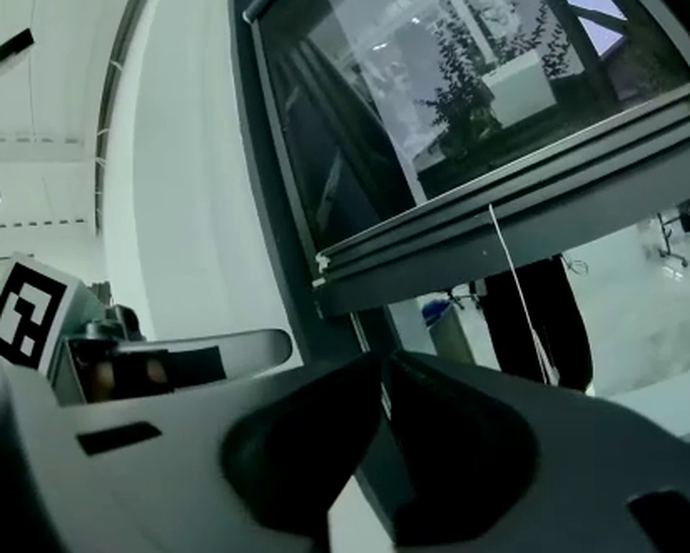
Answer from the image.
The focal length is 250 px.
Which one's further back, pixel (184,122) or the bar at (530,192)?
pixel (184,122)
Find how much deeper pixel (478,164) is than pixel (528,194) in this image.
1.6 in
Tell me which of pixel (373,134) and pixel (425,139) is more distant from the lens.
pixel (373,134)
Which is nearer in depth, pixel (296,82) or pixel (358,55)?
pixel (358,55)
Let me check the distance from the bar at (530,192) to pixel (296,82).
20.1 in
